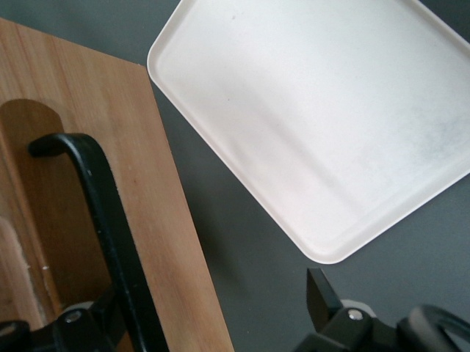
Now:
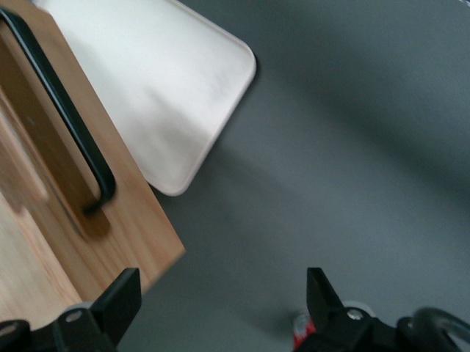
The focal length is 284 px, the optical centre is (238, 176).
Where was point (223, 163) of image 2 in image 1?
[407, 246]
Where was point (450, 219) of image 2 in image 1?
out of view
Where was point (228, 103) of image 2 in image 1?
[448, 168]
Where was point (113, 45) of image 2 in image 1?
[288, 46]
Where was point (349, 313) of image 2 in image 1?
on the gripper
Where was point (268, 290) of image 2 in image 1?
out of view
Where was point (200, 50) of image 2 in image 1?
[426, 81]
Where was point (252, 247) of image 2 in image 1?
out of view
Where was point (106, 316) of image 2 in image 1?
on the gripper
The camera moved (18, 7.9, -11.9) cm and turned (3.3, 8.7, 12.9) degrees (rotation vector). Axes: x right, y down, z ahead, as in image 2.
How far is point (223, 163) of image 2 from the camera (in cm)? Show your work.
Match in image 1: (407, 246)
Lens distortion: small
Without the rotation = (407, 246) rotated by (-3.3, -8.7, -12.9) degrees = (367, 225)
Disparity in x = 367 - 223 = 144 px
Pixels from centre = 367 - 238 = 129 px
Depth = (focal length * move right - pixels from centre * move ahead) / disparity = (284 * 18 - 129 * (-11.9)) / 144 = (5112 - (-1535.1)) / 144 = 6647.1 / 144 = 46.2 cm
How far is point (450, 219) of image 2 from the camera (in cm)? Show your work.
Match in image 1: out of view, so can't triangulate
Estimated depth ~ 40.0 cm
